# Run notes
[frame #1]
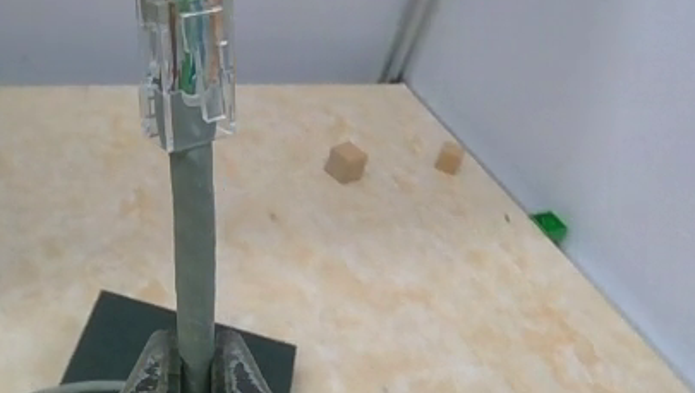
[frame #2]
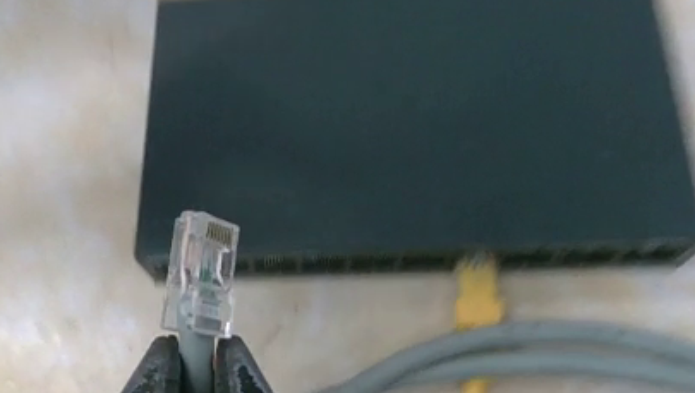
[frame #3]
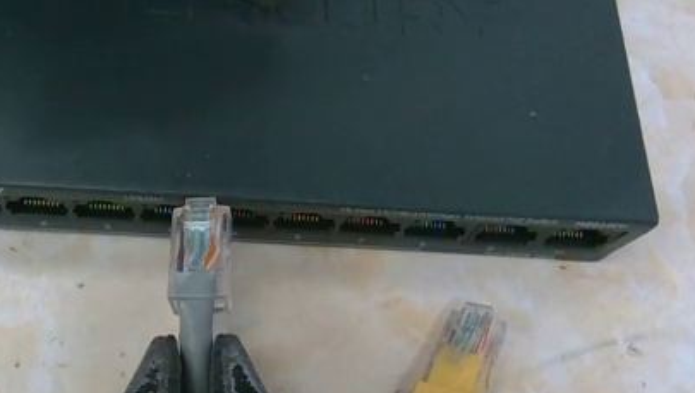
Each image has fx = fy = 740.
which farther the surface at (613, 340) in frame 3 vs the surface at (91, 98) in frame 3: The surface at (613, 340) in frame 3.
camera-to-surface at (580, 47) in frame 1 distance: 0.860 m.
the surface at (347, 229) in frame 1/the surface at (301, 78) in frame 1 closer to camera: The surface at (347, 229) in frame 1.
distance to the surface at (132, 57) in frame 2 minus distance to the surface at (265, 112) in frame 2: 0.043 m.
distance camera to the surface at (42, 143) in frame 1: 0.704 m.
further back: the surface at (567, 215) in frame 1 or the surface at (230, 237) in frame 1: The surface at (567, 215) in frame 1.
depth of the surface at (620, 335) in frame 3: 0.182 m.
